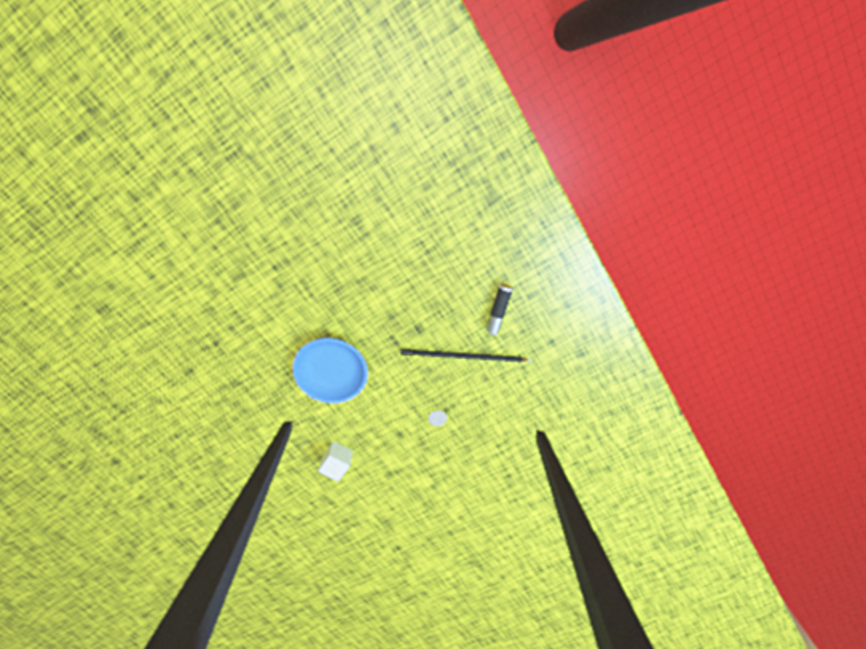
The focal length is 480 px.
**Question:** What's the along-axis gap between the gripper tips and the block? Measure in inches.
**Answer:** approximately 10.5 inches

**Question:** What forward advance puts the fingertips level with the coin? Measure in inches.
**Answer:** approximately 11.4 inches

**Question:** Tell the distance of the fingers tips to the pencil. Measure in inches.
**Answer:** approximately 12.4 inches

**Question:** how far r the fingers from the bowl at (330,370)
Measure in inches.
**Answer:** approximately 13.3 inches

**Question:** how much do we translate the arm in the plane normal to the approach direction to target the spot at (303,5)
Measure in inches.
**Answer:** left by 3.7 inches, up by 7.4 inches

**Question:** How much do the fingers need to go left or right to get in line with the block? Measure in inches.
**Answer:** left by 3.7 inches

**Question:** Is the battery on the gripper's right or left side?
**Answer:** right

